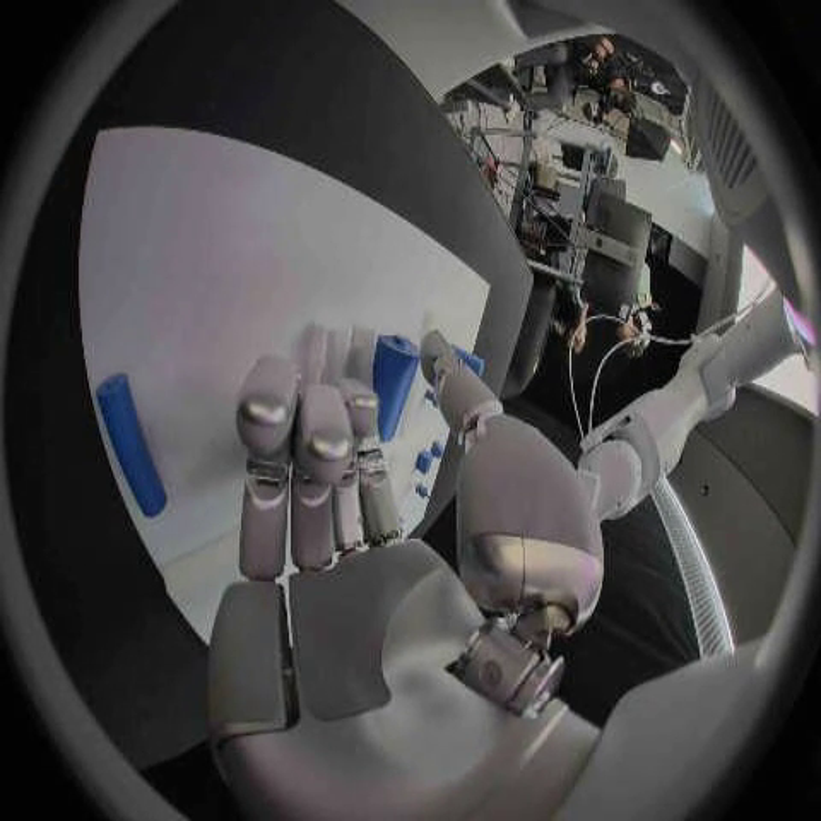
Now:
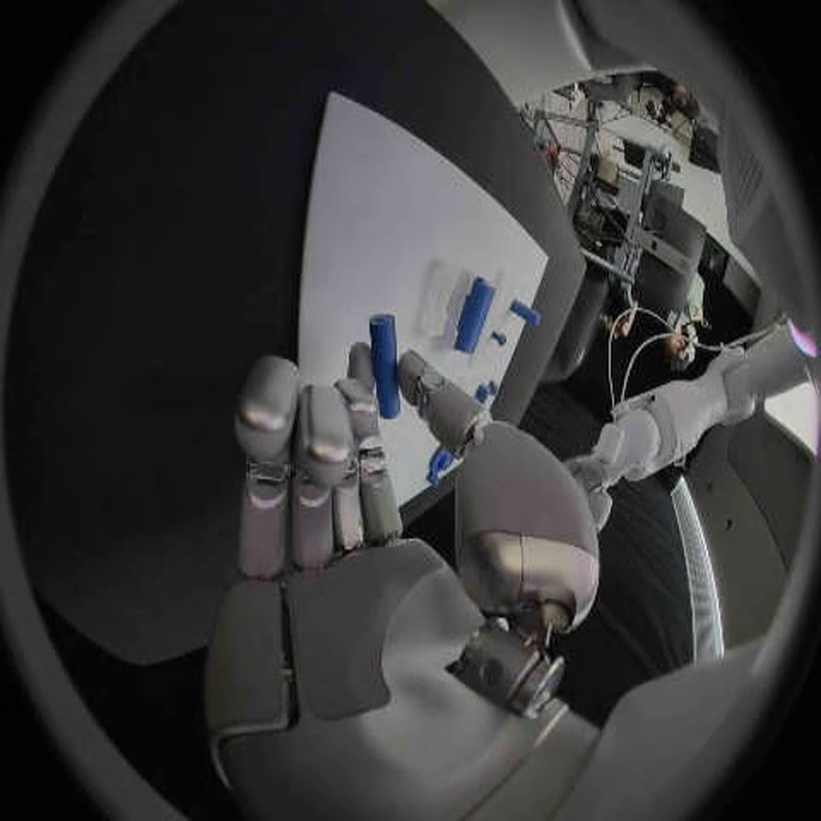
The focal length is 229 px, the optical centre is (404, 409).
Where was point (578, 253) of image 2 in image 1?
[524, 265]
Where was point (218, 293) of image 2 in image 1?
out of view
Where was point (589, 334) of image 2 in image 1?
[541, 342]
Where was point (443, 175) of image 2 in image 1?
[296, 203]
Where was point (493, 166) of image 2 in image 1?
[393, 173]
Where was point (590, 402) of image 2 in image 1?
[550, 405]
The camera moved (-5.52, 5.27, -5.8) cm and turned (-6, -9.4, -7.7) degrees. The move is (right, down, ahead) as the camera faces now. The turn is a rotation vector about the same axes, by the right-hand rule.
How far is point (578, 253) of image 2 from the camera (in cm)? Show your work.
Same point in image 1: (524, 265)
Lens distortion: too large to triangulate
Estimated depth: about 41.8 cm
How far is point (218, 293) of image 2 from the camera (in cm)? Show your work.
Same point in image 1: out of view, so can't triangulate
Estimated depth: about 9.5 cm
